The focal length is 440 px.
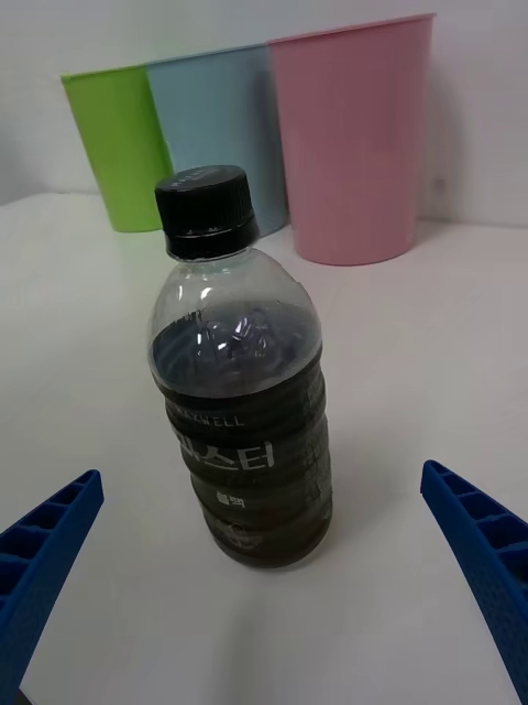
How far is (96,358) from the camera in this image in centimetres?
40.1

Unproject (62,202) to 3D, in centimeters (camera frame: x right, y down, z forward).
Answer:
(-43.8, -34.1, 95.3)

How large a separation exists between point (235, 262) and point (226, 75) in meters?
0.453

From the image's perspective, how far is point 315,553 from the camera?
0.722 feet

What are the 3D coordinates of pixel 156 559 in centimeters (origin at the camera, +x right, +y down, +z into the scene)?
(-5.5, 10.8, 22.9)

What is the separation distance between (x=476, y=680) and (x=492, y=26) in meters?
0.556

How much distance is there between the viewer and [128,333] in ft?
1.420

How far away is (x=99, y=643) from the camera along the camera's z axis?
0.648ft

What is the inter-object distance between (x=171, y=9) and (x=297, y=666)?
0.782 meters

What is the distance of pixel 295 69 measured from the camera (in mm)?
403

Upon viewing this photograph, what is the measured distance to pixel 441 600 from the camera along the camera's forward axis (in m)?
0.194

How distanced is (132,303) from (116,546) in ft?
0.999

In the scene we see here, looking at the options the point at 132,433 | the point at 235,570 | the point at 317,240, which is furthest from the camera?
the point at 317,240

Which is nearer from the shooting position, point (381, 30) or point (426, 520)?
point (426, 520)

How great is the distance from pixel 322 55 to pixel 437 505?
1.318ft

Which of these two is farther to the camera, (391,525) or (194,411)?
(391,525)

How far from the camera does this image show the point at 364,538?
0.223 metres

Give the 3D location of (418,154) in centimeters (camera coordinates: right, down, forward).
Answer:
(16.9, -21.4, 45.6)

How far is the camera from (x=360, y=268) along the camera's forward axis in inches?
19.20

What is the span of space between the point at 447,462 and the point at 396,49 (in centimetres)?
35.4

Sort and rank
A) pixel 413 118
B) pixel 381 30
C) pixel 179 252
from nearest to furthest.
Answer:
pixel 179 252 → pixel 381 30 → pixel 413 118

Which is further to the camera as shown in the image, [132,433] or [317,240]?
[317,240]

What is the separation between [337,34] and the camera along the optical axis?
368 mm
